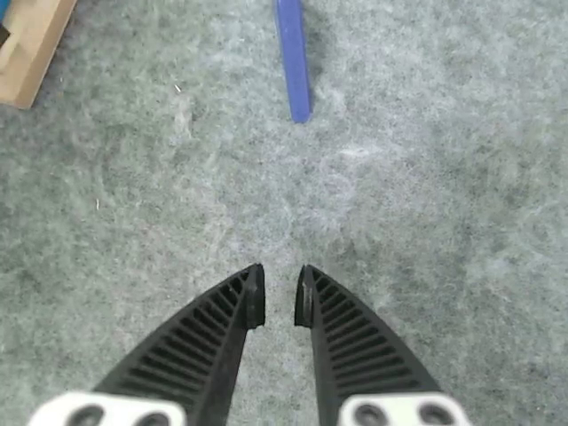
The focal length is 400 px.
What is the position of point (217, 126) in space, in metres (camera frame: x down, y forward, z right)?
(-0.037, 0.172, -0.032)

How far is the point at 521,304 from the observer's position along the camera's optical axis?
16.6 centimetres

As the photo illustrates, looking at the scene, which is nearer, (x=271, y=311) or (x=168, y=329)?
(x=168, y=329)

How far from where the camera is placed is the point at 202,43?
17.8cm

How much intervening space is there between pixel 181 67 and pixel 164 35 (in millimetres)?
17

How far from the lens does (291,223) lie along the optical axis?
167 millimetres

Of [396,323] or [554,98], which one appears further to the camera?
[554,98]

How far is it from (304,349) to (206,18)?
14.9 cm

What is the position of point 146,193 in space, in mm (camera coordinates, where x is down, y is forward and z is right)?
(-8, 167, -61)

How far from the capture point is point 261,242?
0.541 feet

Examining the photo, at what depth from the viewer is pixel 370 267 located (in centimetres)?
16.5

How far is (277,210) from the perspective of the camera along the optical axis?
16.7cm

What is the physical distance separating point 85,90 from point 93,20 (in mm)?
33

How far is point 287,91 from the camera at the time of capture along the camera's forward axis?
0.18m

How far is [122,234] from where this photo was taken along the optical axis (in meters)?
0.16

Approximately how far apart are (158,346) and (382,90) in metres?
0.14

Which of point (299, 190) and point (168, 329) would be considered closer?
point (168, 329)

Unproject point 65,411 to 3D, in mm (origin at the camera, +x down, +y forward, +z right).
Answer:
(35, 70, -40)

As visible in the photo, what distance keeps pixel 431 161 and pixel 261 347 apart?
106mm

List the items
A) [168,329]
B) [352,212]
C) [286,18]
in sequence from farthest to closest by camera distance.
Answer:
1. [352,212]
2. [286,18]
3. [168,329]

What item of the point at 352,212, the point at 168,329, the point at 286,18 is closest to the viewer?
the point at 168,329

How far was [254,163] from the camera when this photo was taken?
0.17 metres

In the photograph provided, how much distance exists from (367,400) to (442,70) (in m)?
0.15
